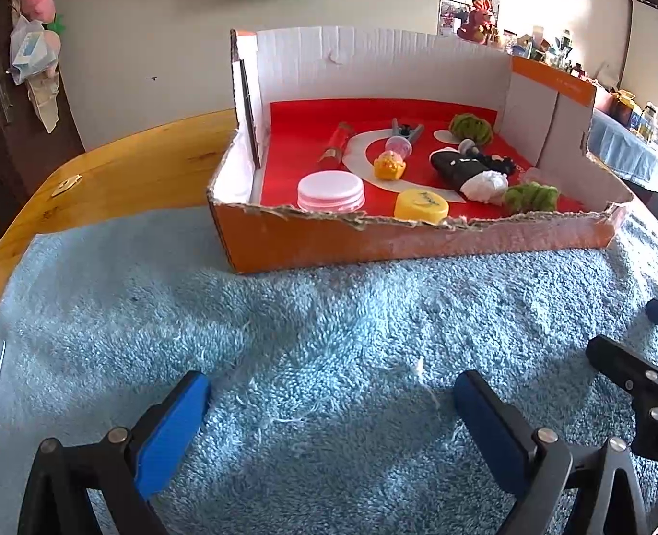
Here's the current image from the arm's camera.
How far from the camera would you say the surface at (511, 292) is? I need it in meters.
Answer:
0.133
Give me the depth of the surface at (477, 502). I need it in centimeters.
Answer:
7.0
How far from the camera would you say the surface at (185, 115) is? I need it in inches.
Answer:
41.5
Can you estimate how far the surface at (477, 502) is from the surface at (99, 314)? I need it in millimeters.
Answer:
200
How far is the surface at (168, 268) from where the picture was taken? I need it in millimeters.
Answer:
147
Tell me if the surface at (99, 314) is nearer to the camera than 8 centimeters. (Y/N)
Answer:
N
